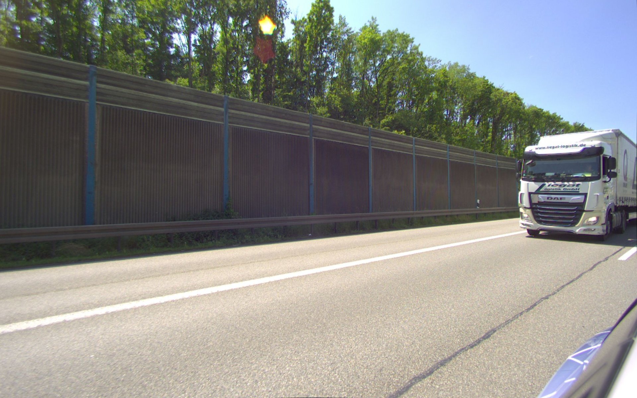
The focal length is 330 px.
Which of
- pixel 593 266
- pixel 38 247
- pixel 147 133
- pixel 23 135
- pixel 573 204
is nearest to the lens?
pixel 593 266

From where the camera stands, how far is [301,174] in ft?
45.7

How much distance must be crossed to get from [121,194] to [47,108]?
2.75 metres

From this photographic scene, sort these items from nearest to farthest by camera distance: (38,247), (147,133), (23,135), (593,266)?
(593,266)
(38,247)
(23,135)
(147,133)

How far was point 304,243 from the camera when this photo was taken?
10.2 meters

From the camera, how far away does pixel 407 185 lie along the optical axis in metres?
19.0

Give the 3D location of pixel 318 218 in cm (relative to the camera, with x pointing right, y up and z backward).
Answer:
(15, -85, -1275)

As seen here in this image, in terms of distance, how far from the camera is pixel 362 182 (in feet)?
53.9

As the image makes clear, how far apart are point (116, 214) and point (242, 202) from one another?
404 centimetres

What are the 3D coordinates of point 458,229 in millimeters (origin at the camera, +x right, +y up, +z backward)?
(6400, -1477, -14598)

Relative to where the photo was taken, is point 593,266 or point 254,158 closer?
point 593,266

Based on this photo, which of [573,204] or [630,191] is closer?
[573,204]

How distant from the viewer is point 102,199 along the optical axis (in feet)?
30.4

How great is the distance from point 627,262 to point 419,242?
4.88m

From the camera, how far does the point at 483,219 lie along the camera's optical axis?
69.3 ft

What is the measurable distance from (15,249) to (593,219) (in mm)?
16679

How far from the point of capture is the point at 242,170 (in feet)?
40.0

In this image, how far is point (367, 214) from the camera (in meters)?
14.5

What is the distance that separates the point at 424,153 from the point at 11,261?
753 inches

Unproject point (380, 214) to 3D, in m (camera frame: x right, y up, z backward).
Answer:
(3.06, -0.85, -15.14)

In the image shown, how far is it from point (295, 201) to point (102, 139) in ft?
23.0

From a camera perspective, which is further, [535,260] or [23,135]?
[23,135]

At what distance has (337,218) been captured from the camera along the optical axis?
13423mm
